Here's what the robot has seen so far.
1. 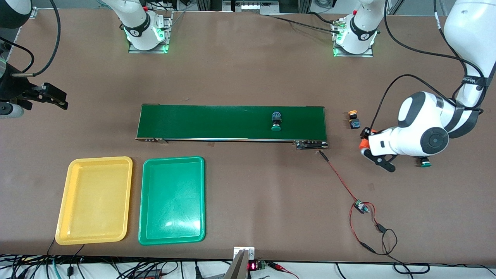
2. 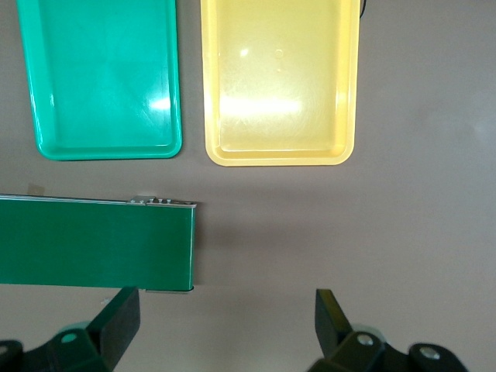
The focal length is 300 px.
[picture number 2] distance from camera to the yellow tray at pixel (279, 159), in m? 0.535 m
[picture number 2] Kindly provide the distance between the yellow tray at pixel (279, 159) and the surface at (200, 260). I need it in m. 0.248 m
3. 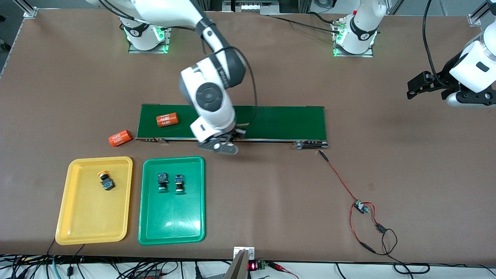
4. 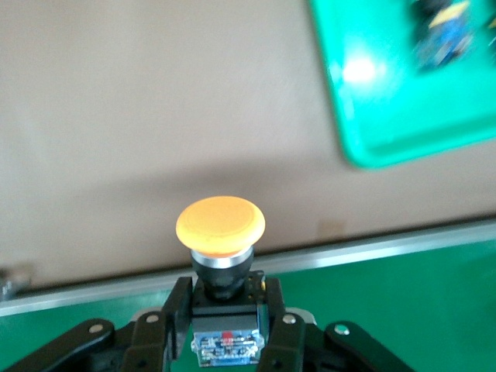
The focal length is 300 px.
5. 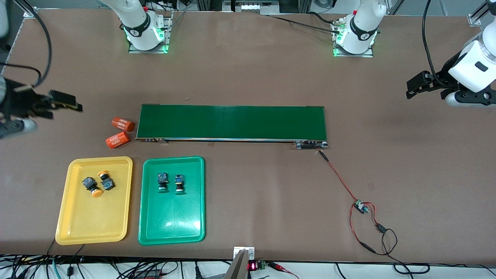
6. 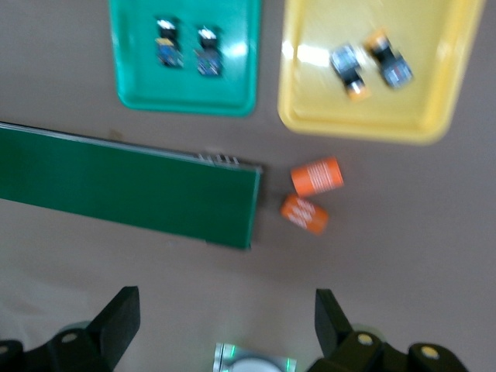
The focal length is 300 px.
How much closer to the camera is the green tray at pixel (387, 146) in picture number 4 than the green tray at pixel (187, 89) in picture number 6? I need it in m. 0.250 m
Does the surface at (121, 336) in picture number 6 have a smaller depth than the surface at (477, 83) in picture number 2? yes
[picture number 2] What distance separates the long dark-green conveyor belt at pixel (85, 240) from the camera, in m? 0.502 m
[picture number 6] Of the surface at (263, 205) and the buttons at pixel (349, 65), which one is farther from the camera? the surface at (263, 205)
